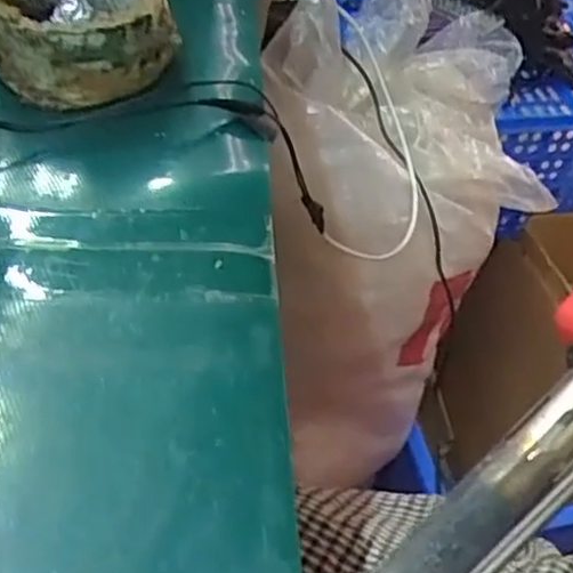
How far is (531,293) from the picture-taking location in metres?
1.084

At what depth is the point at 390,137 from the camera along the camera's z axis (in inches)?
28.40

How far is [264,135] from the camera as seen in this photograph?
0.359 meters

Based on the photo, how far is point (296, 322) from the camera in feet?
2.160

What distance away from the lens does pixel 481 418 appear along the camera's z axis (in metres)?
1.100

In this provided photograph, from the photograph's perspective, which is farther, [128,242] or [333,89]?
[333,89]

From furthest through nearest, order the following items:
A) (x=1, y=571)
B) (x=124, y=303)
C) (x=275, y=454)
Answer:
(x=124, y=303) → (x=275, y=454) → (x=1, y=571)

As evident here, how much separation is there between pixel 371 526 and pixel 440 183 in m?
0.387

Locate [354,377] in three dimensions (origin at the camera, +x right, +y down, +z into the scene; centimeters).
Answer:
(6.2, 8.3, 72.4)

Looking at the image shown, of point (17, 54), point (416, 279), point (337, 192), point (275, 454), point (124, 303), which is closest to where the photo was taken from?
point (275, 454)

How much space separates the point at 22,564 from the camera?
21.6cm

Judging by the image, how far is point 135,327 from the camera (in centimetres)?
27.4

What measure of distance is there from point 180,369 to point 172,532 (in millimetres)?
56

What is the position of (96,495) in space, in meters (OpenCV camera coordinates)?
(-0.056, 0.062, 0.232)

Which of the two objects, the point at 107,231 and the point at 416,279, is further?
the point at 416,279

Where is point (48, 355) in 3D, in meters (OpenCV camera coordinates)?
(-0.080, 0.023, 0.262)

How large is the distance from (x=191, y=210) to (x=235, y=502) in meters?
0.127

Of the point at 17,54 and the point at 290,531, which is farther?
the point at 17,54

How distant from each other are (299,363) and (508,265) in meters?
0.480

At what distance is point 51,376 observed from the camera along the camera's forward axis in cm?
25.6

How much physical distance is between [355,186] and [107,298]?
359 millimetres

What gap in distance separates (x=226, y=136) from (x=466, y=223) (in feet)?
1.436

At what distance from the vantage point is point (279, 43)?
0.601 m
